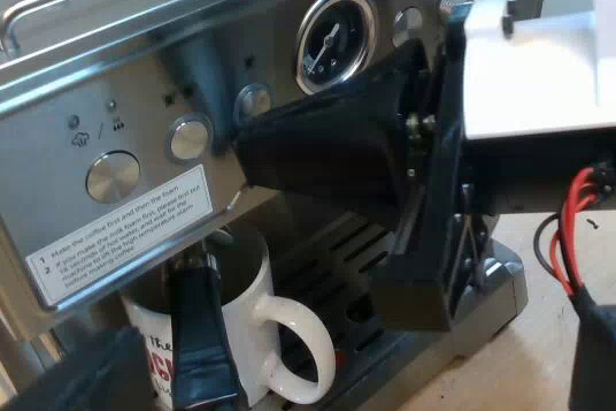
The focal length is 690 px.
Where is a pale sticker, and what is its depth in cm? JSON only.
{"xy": [86, 255], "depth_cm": 24.1}
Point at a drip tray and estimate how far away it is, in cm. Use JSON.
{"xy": [383, 366], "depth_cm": 43.5}
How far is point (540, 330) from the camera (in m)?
0.522
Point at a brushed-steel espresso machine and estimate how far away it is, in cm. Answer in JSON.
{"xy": [136, 74], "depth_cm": 22.1}
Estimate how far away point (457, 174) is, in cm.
19.1
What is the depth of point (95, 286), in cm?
25.1
